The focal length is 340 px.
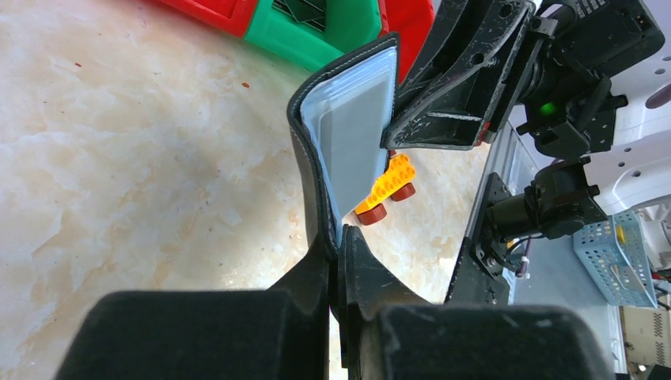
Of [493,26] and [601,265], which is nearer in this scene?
[493,26]

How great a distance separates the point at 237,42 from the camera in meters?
0.316

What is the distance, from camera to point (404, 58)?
470 mm

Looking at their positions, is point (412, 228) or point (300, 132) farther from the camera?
point (412, 228)

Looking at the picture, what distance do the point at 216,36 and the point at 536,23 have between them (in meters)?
0.253

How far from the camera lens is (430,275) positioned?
0.400 meters

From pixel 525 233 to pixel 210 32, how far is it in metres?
0.473

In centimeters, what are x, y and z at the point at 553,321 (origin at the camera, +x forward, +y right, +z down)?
(3.3, 2.1, 1.3)

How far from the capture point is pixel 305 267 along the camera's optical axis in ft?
0.323

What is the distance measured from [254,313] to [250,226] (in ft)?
0.798

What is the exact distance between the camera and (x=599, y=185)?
1.317 feet

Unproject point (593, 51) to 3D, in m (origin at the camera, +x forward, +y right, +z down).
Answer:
(0.256, 0.191, -0.105)

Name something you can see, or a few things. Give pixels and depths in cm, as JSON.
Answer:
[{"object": "card holder", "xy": [349, 134], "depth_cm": 16.8}]

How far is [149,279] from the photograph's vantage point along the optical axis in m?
0.211

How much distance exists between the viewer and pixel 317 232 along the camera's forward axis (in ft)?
0.370

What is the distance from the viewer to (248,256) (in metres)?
0.259

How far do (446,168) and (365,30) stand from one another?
0.246 metres

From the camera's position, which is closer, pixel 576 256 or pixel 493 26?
pixel 493 26
